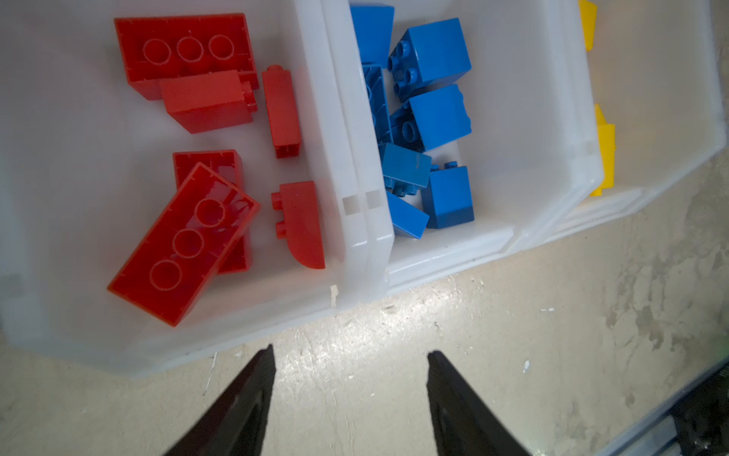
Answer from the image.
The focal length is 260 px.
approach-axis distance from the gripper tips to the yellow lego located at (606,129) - 0.14 m
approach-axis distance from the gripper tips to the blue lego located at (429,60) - 0.13 m
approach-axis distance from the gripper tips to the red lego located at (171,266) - 0.04 m
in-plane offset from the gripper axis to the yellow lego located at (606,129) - right 0.20 m, up 0.06 m
